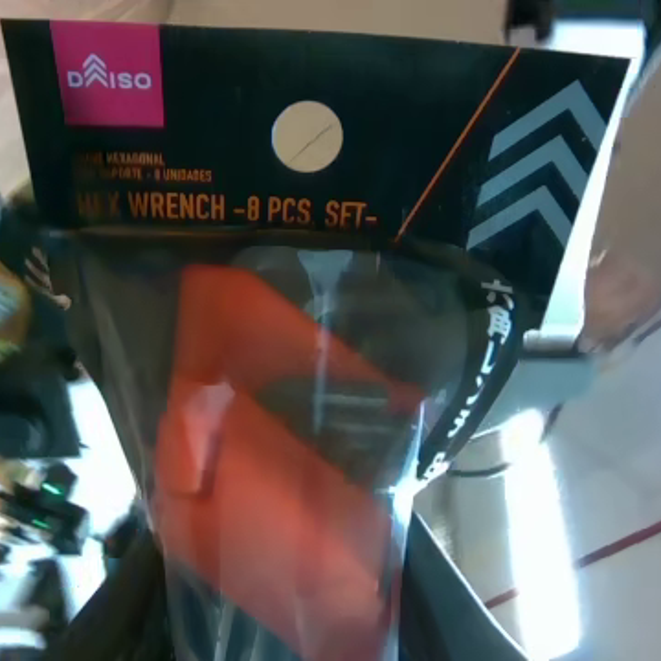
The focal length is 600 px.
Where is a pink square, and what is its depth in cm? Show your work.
Location: (107, 52)
Edges: (57, 75), (160, 75)
Apparent size = 160 - 57 = 103 px
True size ≈ 1.4 cm
Distance from the camera = focal length * true size / apparent size = 600 * 1.4 / 103 = 8.2 cm
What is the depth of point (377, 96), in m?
0.08
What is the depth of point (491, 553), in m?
2.69
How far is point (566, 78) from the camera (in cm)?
8.3
